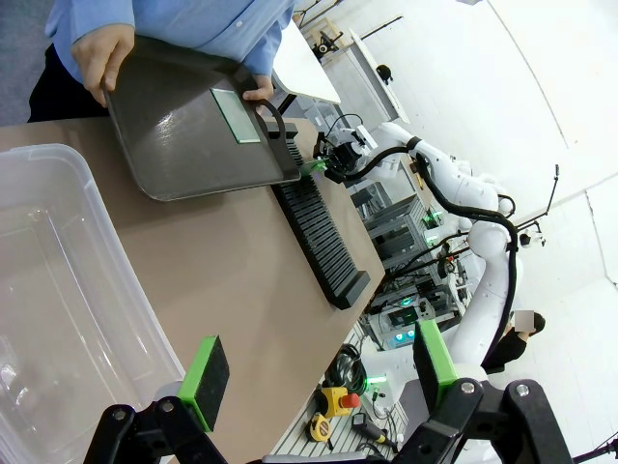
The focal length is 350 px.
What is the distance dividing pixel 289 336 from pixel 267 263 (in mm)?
149

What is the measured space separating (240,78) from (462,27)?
3865 millimetres

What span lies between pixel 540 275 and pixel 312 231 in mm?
4268

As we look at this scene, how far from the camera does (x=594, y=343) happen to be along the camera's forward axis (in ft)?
9.419

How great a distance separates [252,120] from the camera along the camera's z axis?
0.735 metres

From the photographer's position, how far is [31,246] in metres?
0.314

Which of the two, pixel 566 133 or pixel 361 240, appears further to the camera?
pixel 566 133

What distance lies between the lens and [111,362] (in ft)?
1.157

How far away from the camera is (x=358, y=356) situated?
1.041m

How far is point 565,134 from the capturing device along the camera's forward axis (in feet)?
10.518

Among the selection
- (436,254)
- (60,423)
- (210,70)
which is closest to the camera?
(60,423)

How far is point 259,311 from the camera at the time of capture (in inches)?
23.95

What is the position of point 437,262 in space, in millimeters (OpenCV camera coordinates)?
(959, 188, 2487)

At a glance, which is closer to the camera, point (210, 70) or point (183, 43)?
point (183, 43)

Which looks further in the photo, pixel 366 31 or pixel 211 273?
pixel 366 31

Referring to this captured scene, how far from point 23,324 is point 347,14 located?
464.2 centimetres

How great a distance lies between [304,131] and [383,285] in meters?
2.062

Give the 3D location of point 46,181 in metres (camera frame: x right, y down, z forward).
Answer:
(-0.297, -0.063, 0.314)

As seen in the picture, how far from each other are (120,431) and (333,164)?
0.873 m

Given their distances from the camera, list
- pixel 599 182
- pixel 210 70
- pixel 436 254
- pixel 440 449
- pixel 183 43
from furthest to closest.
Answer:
pixel 599 182
pixel 436 254
pixel 210 70
pixel 183 43
pixel 440 449

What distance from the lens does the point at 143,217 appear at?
0.475 m

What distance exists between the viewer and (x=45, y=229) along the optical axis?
33.7 centimetres

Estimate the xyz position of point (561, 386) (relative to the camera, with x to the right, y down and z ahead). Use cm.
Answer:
(268.1, 158.1, 278.6)
